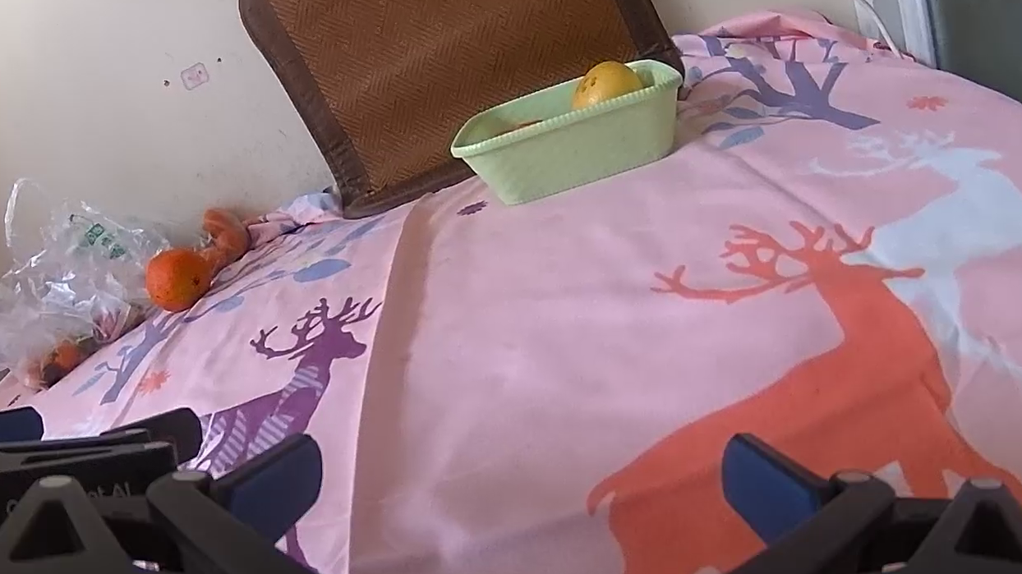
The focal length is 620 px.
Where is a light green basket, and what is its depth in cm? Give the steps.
Location: (575, 145)
Opposite edges: (471, 169), (677, 94)
Apparent size = √((677 - 471)² + (169 - 94)²) = 219 px
True size ≈ 15.2 cm
Distance = focal length · true size / apparent size = 620 · 15.2 / 219 = 43.0 cm
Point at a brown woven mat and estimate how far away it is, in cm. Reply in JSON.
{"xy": [444, 14], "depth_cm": 57.7}
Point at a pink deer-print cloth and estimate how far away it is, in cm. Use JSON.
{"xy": [534, 342], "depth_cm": 28.0}
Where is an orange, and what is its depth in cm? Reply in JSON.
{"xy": [178, 278], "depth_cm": 52.5}
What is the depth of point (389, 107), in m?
0.623
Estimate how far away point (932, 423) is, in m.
0.165
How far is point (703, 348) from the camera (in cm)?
23.5
